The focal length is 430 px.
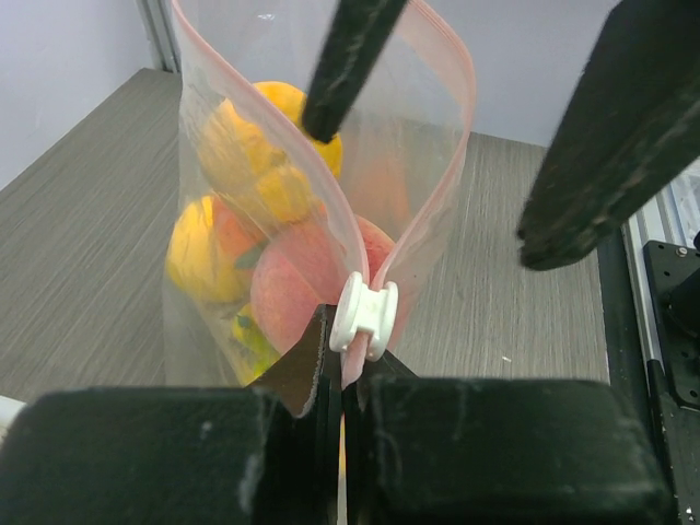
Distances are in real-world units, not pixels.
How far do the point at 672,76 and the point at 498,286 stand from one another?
422 mm

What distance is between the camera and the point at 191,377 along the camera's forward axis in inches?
14.60

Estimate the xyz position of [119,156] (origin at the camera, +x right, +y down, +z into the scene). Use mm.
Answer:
(-301, -141, 555)

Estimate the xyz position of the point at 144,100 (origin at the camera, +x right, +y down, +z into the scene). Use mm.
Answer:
(-308, -246, 636)

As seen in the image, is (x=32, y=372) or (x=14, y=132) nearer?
(x=32, y=372)

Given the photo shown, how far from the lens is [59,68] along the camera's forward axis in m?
0.55

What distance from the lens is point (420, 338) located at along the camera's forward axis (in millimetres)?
413

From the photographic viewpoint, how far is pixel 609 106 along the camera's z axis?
64mm

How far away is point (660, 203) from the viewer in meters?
0.54

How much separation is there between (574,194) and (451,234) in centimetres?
43.8

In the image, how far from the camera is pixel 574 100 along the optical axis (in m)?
0.08

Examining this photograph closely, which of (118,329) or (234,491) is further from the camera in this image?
(118,329)

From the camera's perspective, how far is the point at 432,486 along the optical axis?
3.0 cm

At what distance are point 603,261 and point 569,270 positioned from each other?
60 mm

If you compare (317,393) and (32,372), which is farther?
(32,372)

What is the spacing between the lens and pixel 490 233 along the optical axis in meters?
0.50

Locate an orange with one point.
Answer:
(279, 101)

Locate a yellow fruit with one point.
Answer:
(202, 252)

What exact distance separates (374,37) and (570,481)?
0.05 metres
